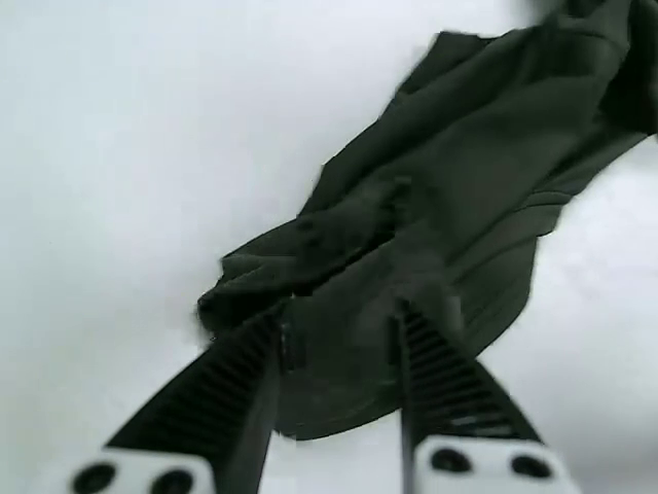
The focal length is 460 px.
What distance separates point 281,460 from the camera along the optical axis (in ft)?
0.925

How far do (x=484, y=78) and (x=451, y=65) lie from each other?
24 millimetres

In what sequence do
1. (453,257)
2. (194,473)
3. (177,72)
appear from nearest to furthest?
(194,473) → (453,257) → (177,72)

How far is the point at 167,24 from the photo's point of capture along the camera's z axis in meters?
0.294

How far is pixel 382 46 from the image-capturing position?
278 millimetres

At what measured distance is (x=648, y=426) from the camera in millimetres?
257

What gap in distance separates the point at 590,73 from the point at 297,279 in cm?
18.1

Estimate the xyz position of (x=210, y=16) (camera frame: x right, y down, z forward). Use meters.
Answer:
(-0.074, -0.143, 0.291)

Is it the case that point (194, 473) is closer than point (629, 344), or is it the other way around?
point (194, 473)

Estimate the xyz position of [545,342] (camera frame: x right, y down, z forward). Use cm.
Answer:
(12.3, 5.4, 26.4)

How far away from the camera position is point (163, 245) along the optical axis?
293 millimetres

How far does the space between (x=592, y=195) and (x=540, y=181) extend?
0.040 meters

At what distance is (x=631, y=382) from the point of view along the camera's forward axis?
0.847ft

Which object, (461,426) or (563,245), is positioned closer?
(461,426)

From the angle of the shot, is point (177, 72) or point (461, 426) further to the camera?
point (177, 72)

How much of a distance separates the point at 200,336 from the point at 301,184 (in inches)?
4.44

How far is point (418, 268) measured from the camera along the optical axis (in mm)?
246

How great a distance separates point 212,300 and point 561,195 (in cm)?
20.4

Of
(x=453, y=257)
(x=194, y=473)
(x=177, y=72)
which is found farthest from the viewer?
(x=177, y=72)

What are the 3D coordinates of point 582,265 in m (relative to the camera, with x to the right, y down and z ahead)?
(0.143, 0.010, 0.262)

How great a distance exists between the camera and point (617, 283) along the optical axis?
260mm

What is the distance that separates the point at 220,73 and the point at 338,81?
74mm

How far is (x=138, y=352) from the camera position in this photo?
0.294 metres
